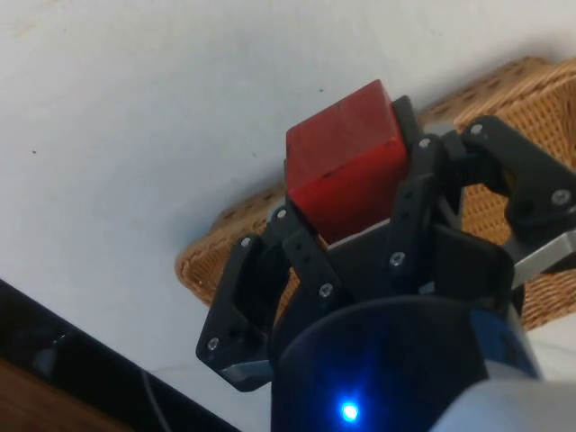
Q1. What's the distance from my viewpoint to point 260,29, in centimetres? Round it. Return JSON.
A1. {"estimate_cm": 41}

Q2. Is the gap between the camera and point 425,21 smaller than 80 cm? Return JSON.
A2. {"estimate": true}

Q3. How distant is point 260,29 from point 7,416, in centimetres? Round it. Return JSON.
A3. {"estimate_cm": 80}

